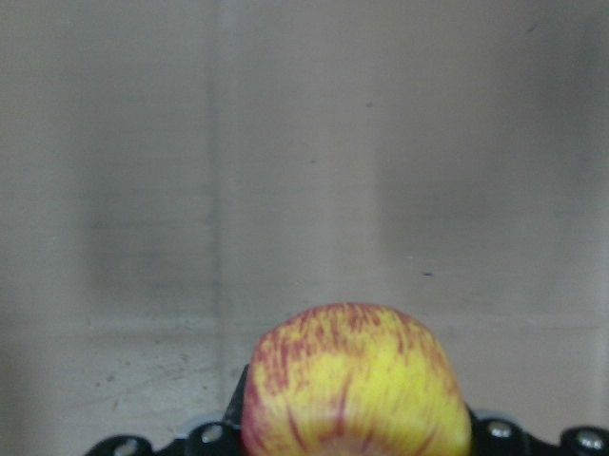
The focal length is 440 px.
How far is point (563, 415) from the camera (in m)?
0.296
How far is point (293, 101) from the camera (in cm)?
28.2
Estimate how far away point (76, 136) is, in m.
0.287
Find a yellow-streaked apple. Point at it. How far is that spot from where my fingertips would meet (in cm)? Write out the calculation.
Where the fingertips would meet: at (340, 390), depth ≈ 16.0 cm
Yellow-streaked apple: at (349, 379), depth ≈ 10.9 cm
Ahead = object depth − fingertip depth = 10.9 − 16.0 = -5.1 cm
Right of the fingertips ≈ -0.1 cm
Down from the fingertips ≈ -2.2 cm
Total distance = √(ahead² + right² + down²) = √((-5.1)² + (-0.1)² + (-2.2)²) = 5.6 cm
